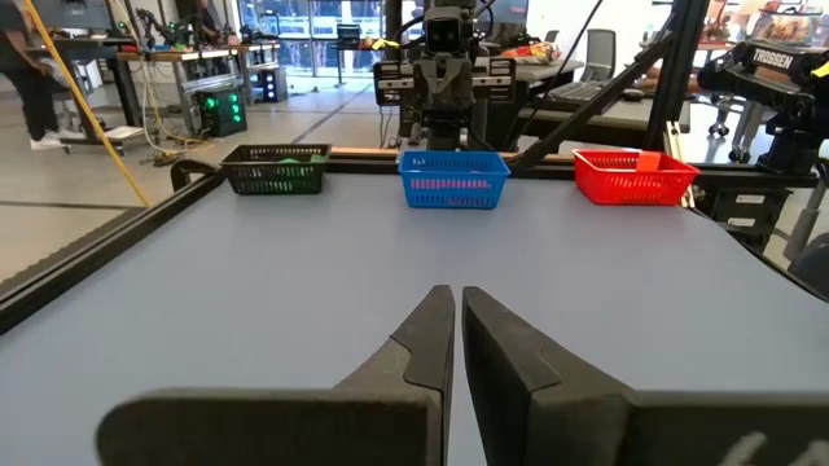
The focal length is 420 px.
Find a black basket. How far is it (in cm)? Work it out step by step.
Pixel: (277, 168)
Edge pixels: (223, 170), (324, 170)
Size in the image = 324 − 223 = 101 px
True size ≈ 14.4 cm
Distance = focal length × true size ÷ size in the image = 420 × 14.4 ÷ 101 = 59.9 cm
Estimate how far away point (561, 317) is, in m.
0.37
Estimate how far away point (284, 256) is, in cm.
46.4
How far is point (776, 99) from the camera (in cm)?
68.2
